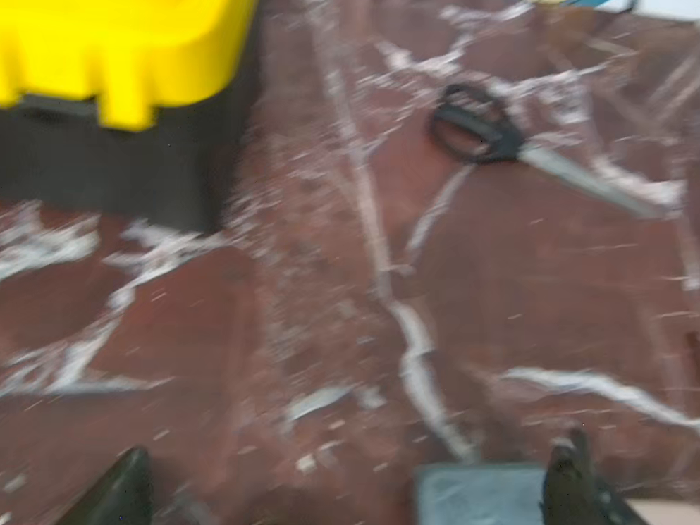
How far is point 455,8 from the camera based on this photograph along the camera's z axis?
0.403 metres

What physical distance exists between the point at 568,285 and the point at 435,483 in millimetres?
153

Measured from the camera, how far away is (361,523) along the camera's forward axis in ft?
0.788

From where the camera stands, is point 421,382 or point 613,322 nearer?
point 421,382

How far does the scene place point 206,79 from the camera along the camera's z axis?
0.157 m

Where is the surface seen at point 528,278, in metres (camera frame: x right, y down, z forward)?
(0.112, 0.007, 0.304)

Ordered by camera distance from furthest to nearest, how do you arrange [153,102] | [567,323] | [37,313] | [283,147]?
1. [283,147]
2. [567,323]
3. [37,313]
4. [153,102]

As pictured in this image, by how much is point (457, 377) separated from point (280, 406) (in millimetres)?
97

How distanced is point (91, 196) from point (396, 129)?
7.93 inches

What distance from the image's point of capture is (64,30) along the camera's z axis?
137 millimetres

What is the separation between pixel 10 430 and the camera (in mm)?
234

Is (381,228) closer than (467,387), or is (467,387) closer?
(467,387)

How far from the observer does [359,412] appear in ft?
0.852

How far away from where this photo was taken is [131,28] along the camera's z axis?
139mm

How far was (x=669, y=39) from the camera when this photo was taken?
42.5 cm

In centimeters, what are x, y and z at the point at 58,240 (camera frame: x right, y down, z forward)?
(-16.8, -1.3, 27.3)

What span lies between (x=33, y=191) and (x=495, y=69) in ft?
1.109

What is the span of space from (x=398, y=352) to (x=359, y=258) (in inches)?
2.25

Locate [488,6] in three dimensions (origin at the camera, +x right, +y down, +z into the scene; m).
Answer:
(0.126, -0.218, 0.410)

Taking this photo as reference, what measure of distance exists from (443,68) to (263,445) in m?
0.287

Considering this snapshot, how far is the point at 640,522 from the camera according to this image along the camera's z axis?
0.077 m

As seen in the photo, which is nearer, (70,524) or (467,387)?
(70,524)

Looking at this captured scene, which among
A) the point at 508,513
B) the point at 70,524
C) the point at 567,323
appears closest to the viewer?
the point at 70,524
